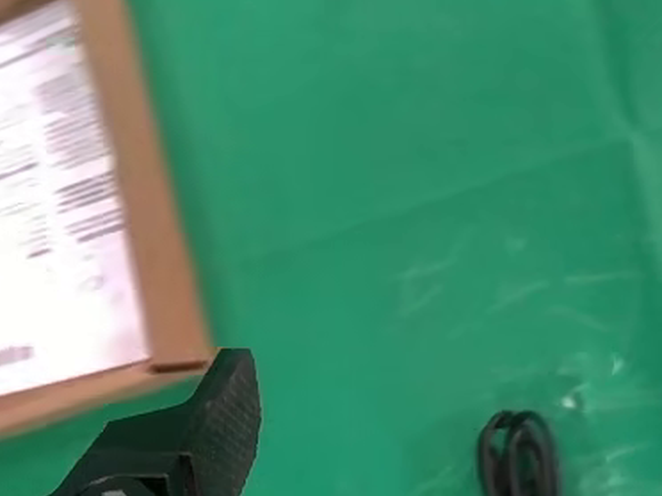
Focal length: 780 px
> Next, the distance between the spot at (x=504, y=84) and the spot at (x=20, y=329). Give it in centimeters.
Estimated: 29.8 cm.
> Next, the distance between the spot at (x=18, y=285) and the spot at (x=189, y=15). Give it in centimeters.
Estimated: 17.7 cm.
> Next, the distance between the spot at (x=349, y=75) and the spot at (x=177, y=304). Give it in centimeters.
Estimated: 14.4 cm.
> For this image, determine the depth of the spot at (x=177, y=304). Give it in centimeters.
40.6 cm or so.
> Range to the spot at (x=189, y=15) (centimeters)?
44.2 cm.
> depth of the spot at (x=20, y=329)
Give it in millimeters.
The depth is 463 mm.
